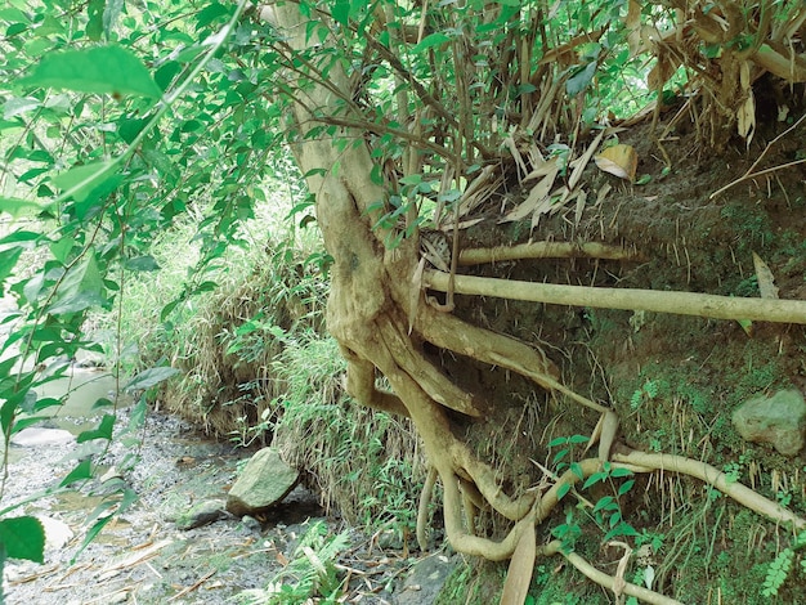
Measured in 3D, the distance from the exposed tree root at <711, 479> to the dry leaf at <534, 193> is 84 cm.
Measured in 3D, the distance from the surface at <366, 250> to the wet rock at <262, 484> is 146 cm.
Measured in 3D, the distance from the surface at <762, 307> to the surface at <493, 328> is 76 cm.
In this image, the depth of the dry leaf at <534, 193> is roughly 241 cm.
